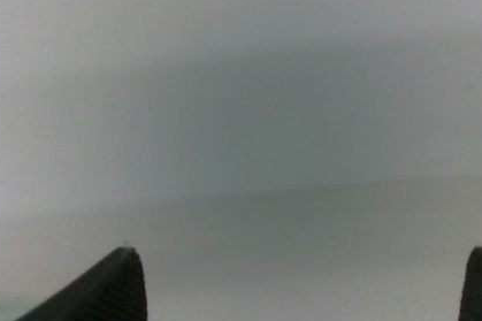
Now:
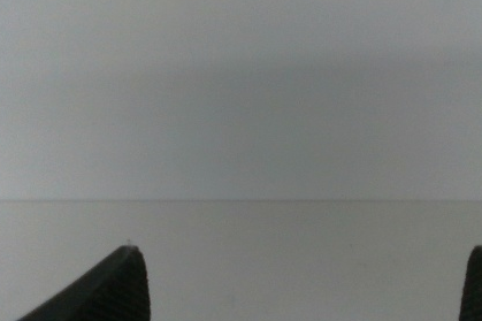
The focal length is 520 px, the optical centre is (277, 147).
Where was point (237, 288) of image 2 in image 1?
[164, 254]
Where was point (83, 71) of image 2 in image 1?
[23, 82]
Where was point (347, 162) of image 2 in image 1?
[262, 151]
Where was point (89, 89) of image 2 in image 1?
[28, 99]
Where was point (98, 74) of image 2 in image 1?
[37, 84]
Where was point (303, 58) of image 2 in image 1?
[216, 57]
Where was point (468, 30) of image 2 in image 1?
[345, 25]
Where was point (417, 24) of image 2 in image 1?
[304, 23]
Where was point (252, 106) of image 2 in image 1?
[175, 104]
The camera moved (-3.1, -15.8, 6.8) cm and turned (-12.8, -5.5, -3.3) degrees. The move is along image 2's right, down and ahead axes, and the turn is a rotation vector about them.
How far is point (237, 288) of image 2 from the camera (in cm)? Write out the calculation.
Same point in image 1: (164, 254)
Lens distortion: small
Without the rotation = (164, 254) rotated by (12.8, 5.5, 3.3) degrees = (215, 131)
Shift in y = 131 − 288 = -157 px
Pixels from centre = 131 − 147 = -16 px
Depth = (focal length × move down − pixels from centre × move ahead) / shift = (520 × (-15.8) − (-16) × 6.8) / (-157) = (-8216 − (-108.8)) / (-157) = -8107.2 / (-157) = 51.6 cm
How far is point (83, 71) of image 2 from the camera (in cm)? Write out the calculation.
Same point in image 1: (23, 82)
Lens distortion: small
Without the rotation = (23, 82) rotated by (12.8, 5.5, 3.3) degrees = (78, -50)
Shift in y = -50 − 71 = -121 px
Pixels from centre = -50 − 147 = -197 px
Depth = (focal length × move down − pixels from centre × move ahead) / shift = (520 × (-15.8) − (-197) × 6.8) / (-121) = (-8216 − (-1339.6)) / (-121) = -6876.4 / (-121) = 56.8 cm
